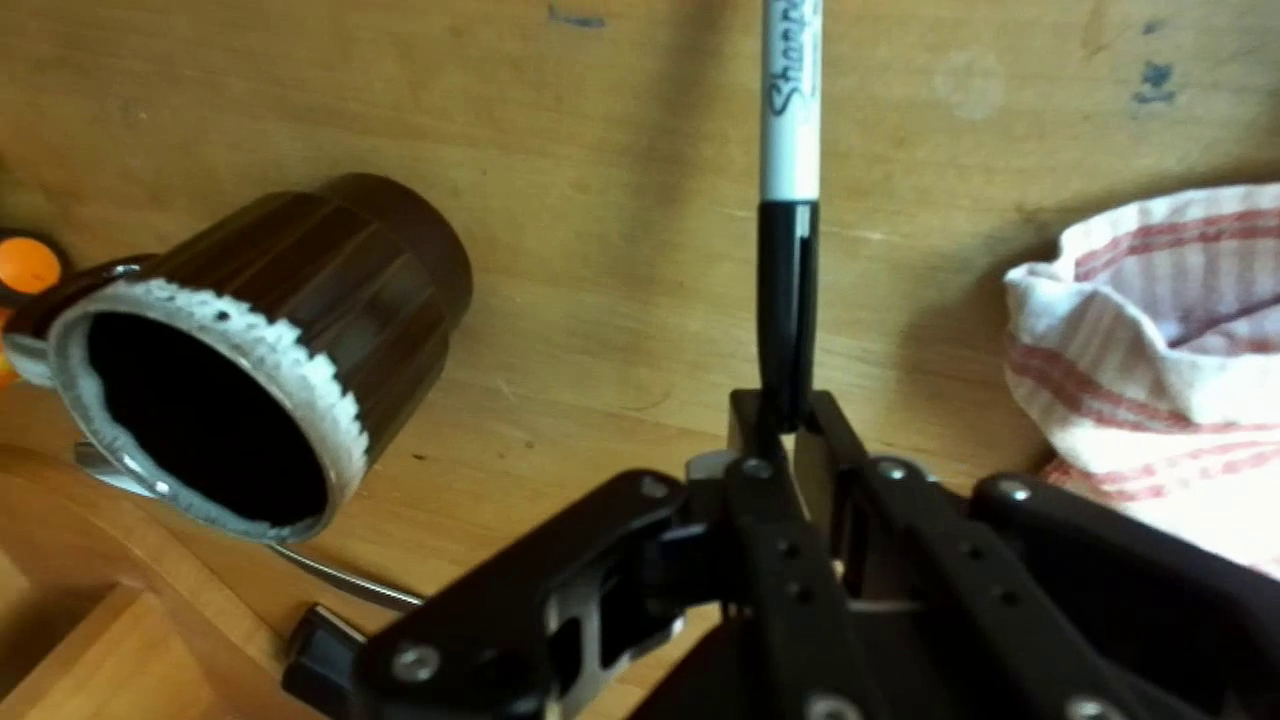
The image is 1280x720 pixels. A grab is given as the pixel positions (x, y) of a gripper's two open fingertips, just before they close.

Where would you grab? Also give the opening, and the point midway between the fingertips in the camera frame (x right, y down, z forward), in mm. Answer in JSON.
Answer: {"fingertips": [[132, 235], [401, 475]], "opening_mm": 90, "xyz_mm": [-98, 0, 196]}

